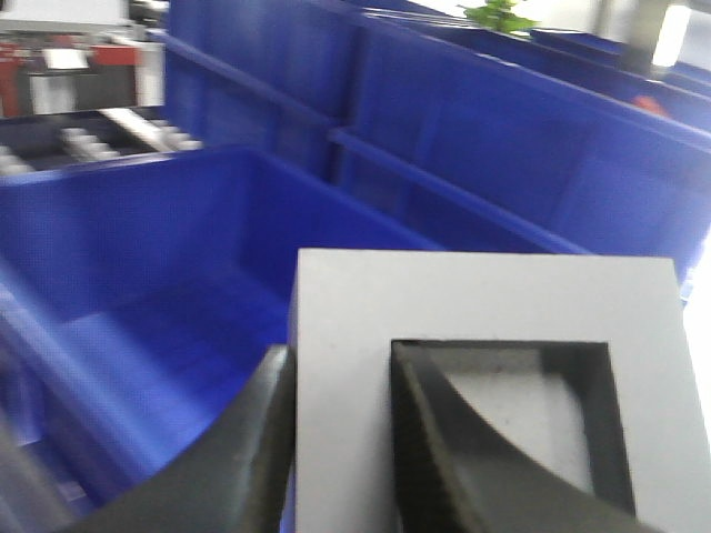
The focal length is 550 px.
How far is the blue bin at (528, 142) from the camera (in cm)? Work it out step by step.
Actual size ≈ 16.2 cm
Endpoints: (503, 218), (550, 79)
Size in the image = √((550 − 503)² + (218 − 79)²) = 147 px
Depth = focal length × actual size ÷ size in the image = 550 × 16.2 ÷ 147 = 60.6 cm
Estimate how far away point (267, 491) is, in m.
0.076
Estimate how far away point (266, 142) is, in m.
0.932
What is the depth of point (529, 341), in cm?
12.4
